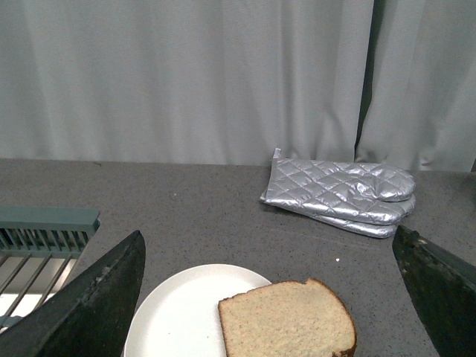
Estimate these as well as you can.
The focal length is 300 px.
Relative to the gripper's current aim, how far over and up or down is the plate seen at column 182, row 316? (in metres)
Answer: 0.075 m to the left, 0.243 m down
Suppose you drive the end effector forward by 0.059 m. Would you still come up short of the plate seen at column 182, row 316? (yes/no)
Answer: Yes
